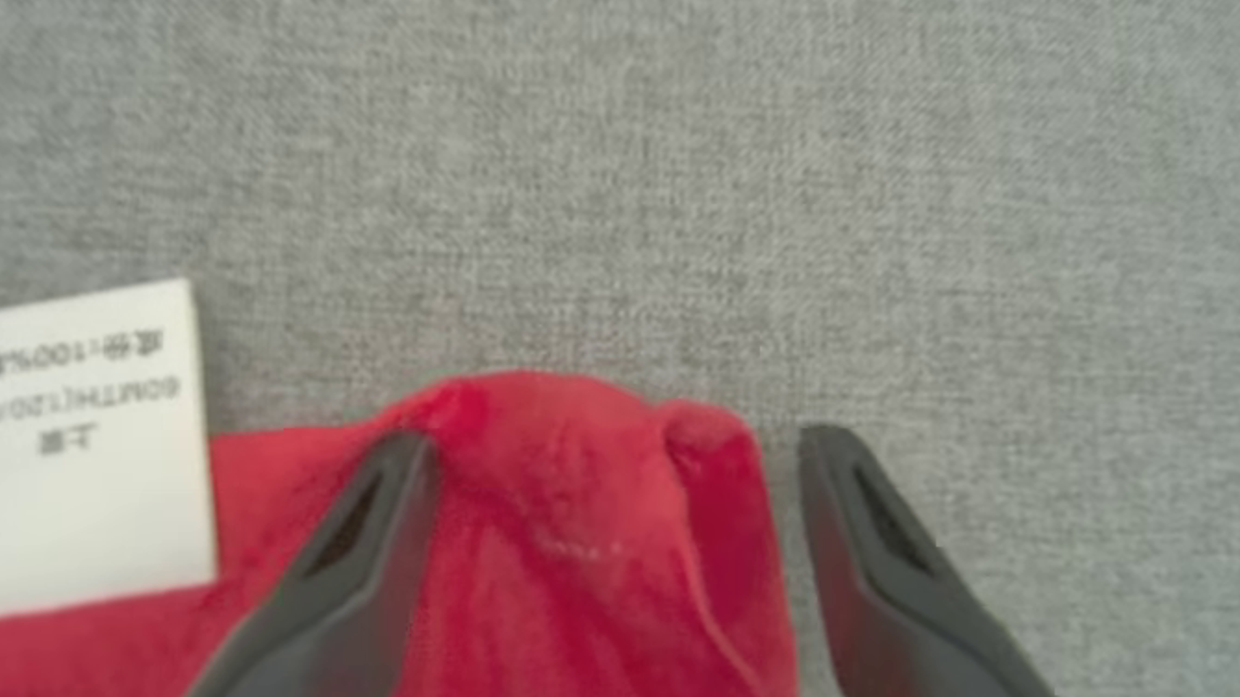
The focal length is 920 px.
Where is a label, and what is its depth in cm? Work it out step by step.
Location: (65, 473)
Edges: (30, 304), (77, 603)
Size in pixels = √((77 − 30)² + (603 − 304)²) = 303 px
True size ≈ 3.1 cm
Depth = focal length × true size / size in pixels = 920 × 3.1 / 303 = 9.4 cm
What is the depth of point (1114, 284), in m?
0.121
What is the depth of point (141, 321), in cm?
9.6
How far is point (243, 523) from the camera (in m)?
0.094
